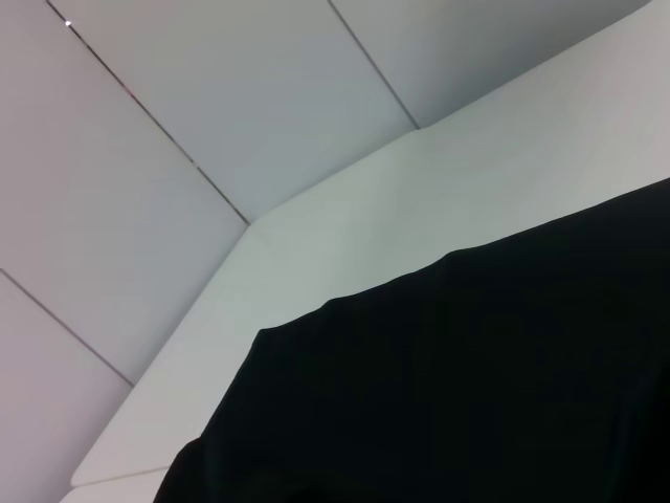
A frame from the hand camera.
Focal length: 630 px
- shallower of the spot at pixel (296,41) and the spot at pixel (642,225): spot at pixel (642,225)
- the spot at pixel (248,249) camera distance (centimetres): 110
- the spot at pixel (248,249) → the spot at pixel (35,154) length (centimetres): 36
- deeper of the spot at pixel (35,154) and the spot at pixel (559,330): spot at pixel (35,154)
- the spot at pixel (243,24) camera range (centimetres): 98
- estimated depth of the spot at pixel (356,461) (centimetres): 48
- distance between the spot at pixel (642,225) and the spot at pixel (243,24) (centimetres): 72
